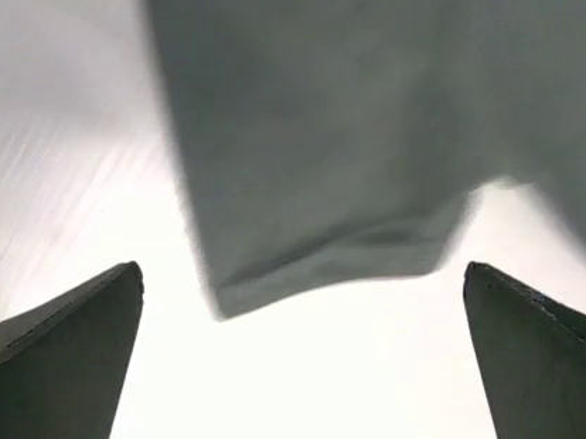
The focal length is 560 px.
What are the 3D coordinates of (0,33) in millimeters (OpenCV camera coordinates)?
(-85, -54, 162)

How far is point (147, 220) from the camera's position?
203 mm

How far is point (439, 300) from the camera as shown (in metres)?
0.272

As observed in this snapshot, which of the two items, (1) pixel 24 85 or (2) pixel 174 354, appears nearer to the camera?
(1) pixel 24 85

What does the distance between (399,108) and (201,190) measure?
8.2 cm

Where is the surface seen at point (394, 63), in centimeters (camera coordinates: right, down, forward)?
(3.7, -5.8, 20.4)

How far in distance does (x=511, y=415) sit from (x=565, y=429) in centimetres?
2.4

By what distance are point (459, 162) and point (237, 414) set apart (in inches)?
6.10

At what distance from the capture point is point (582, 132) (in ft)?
0.818

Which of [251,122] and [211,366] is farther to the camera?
[211,366]

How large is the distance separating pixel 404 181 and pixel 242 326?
0.092 meters

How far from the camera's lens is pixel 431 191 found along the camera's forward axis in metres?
0.238

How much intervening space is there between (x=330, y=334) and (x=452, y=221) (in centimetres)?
7.6

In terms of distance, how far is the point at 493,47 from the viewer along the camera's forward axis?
214 mm

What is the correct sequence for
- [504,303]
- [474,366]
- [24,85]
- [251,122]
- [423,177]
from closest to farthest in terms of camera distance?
[504,303] < [24,85] < [251,122] < [423,177] < [474,366]

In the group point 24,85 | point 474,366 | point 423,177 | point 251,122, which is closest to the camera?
point 24,85

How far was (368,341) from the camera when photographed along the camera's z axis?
270 millimetres

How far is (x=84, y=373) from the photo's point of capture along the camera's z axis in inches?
4.37

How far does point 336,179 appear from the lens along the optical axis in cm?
22.0

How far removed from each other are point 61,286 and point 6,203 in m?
0.037

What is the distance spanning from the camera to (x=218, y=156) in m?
0.200

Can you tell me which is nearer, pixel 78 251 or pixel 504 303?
pixel 504 303

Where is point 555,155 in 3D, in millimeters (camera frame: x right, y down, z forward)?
(120, -29, 251)
